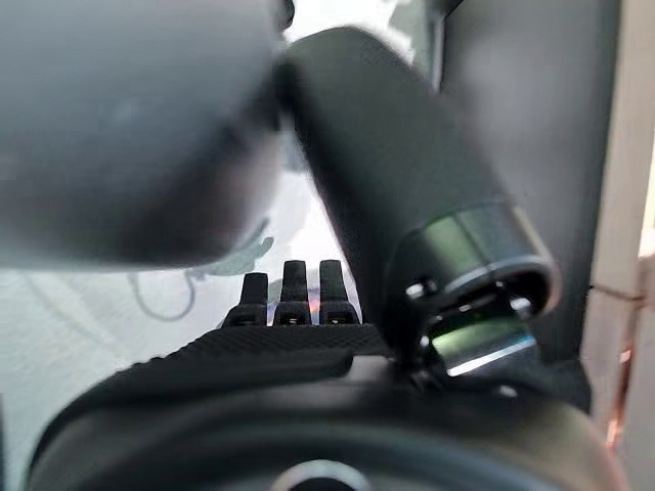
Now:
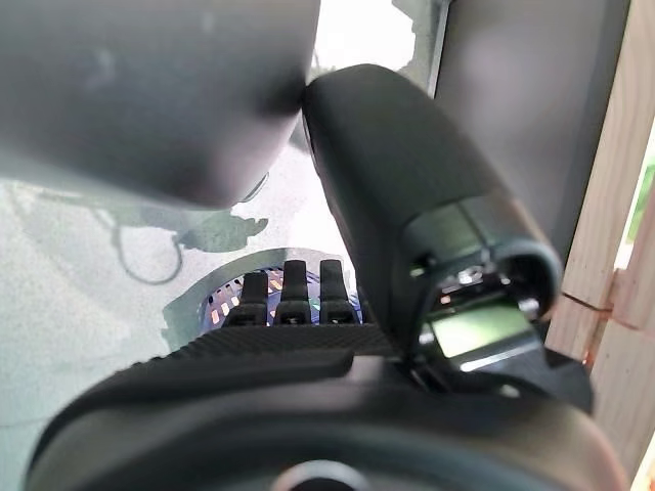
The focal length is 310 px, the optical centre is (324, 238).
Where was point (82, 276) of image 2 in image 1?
[101, 317]
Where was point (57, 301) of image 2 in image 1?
[78, 345]
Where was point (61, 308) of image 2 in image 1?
[82, 352]
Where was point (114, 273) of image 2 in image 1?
[132, 311]
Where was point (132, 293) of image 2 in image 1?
[151, 329]
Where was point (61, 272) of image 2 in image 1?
[80, 315]
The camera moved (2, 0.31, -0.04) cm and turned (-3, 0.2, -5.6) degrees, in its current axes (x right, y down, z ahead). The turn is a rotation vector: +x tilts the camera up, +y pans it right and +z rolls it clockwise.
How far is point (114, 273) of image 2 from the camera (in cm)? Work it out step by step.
Same point in image 1: (132, 311)
Lens distortion: small
Without the rotation = (132, 311) rotated by (3, -0.2, 5.6) degrees = (127, 275)
Disparity in x = 127 − 114 = 13 px
Pixels from centre = 127 − 324 = -197 px
Depth = (focal length × move right − pixels from centre × move ahead) / disparity = (310 × 2 − (-197) × (-0.04)) / 13 = (620 − 7.88) / 13 = 612.12 / 13 = 47.1 cm
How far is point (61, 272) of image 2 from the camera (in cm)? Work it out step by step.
Same point in image 1: (80, 315)
Lens distortion: small
Without the rotation = (80, 315) rotated by (3, -0.2, 5.6) degrees = (75, 274)
Disparity in x = 75 − 61 = 14 px
Pixels from centre = 75 − 324 = -249 px
Depth = (focal length × move right − pixels from centre × move ahead) / disparity = (310 × 2 − (-249) × (-0.04)) / 14 = (620 − 9.96) / 14 = 610.04 / 14 = 43.6 cm
